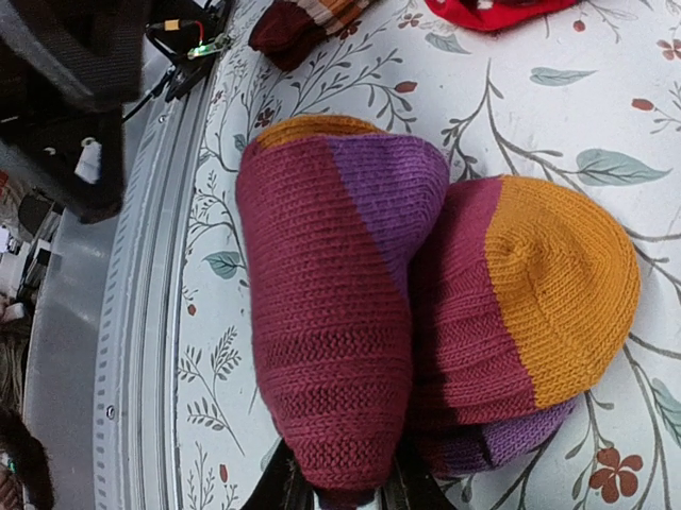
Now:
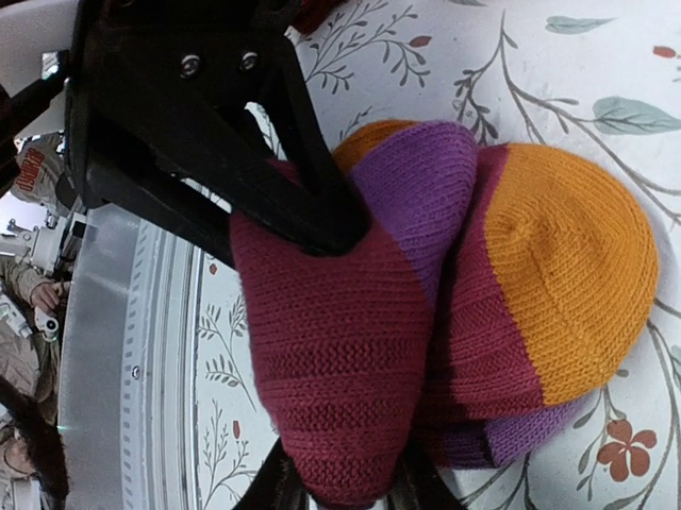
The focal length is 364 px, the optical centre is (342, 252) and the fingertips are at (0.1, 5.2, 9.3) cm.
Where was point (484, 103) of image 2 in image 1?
[471, 153]
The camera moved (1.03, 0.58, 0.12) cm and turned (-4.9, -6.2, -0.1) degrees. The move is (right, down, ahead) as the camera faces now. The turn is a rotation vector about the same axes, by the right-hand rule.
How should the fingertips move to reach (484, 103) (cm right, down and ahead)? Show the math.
Same point in image 1: (471, 153)
Lens distortion: too large to triangulate
Estimated depth ≈ 11.0 cm
Right of the camera ≈ 4.8 cm
Down from the camera ≈ -5.1 cm
Offset = (right, down, depth) − fingertips = (4.8, -5.1, 11.0) − (0.1, 5.2, 9.3) = (4.7, -10.3, 1.7) cm
Between the fingers? no
